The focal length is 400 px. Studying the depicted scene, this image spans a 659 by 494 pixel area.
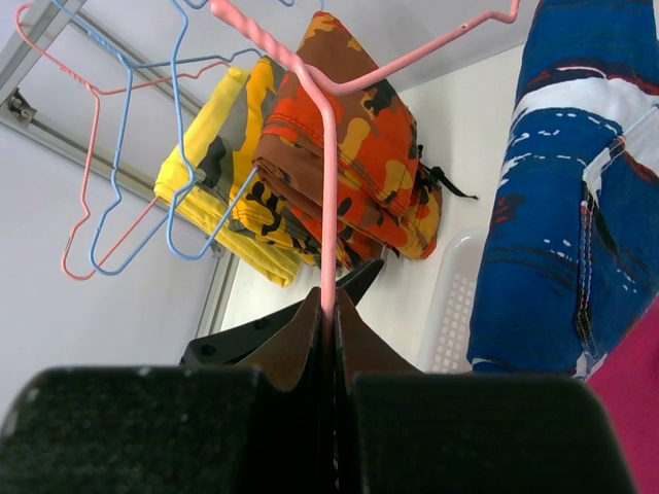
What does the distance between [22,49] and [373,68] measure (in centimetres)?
41.9

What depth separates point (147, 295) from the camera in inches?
31.96

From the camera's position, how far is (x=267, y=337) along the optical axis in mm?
233

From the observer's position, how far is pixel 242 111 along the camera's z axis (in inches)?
20.74

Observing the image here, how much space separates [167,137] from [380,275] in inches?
23.54

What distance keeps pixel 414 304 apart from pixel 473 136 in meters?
0.288

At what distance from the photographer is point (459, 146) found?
0.649 metres

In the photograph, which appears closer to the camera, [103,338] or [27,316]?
[27,316]

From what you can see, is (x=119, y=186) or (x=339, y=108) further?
(x=119, y=186)

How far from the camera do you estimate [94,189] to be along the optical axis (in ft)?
2.428

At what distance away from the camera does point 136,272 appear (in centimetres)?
79.8

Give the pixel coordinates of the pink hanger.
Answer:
(327, 206)

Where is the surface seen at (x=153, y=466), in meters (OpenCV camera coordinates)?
(-0.014, 0.016, 0.030)

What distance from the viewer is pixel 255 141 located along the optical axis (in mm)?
513

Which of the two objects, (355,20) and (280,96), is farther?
(355,20)

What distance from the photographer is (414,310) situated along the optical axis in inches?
22.56

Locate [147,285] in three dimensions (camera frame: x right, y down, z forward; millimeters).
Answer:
(-378, 74, 813)

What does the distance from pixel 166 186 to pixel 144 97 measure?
466 mm
